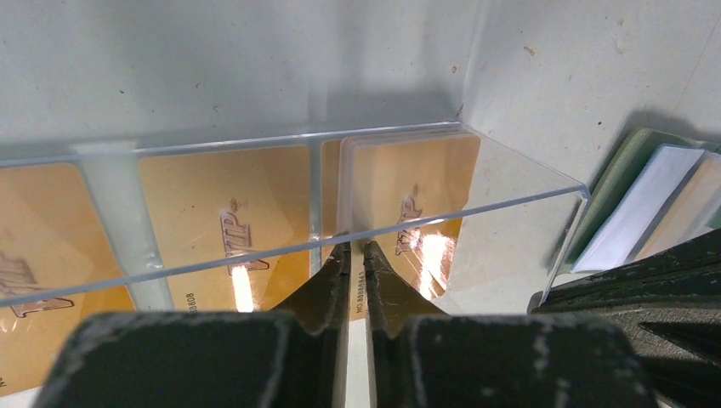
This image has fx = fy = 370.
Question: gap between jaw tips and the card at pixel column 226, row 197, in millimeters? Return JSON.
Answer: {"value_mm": 55}

